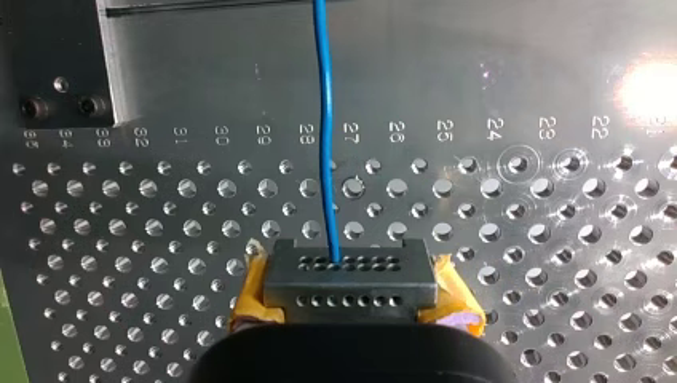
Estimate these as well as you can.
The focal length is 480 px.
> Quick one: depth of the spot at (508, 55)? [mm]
191
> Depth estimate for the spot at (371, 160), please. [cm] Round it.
21
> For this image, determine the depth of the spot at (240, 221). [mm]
230
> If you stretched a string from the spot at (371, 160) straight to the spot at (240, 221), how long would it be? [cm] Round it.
7
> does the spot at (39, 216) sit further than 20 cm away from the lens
yep
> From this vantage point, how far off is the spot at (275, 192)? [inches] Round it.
9
